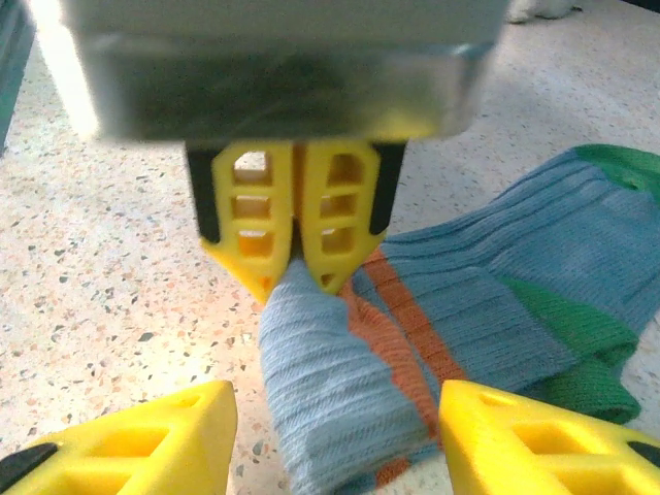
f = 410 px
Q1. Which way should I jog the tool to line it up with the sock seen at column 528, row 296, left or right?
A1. right

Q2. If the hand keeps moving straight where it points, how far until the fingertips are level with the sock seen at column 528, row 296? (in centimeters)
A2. 6.4

